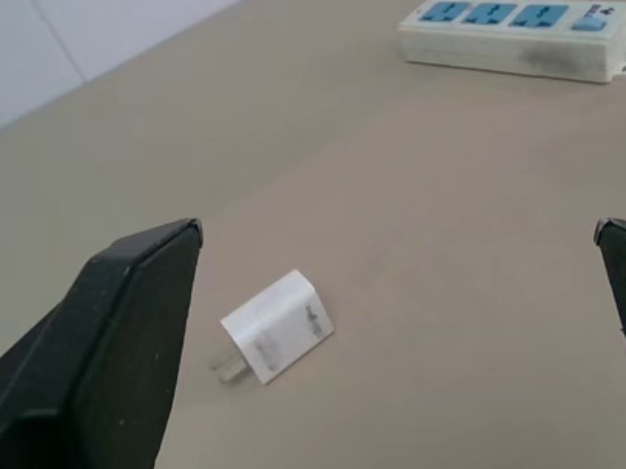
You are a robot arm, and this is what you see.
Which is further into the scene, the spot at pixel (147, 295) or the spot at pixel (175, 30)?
Farther: the spot at pixel (175, 30)
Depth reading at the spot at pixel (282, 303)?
Close to 307 mm.
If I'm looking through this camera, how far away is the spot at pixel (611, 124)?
About 367 mm from the camera.
